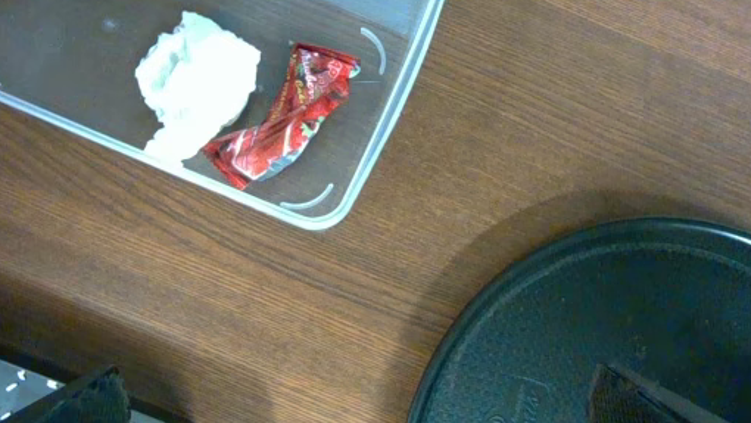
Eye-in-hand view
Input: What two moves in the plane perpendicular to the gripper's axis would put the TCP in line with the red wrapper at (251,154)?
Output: 2.7in to the left, 0.8in down
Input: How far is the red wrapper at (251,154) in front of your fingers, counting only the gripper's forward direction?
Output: 8.4in
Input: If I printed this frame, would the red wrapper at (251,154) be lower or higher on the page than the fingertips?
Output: higher
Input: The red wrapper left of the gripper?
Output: yep
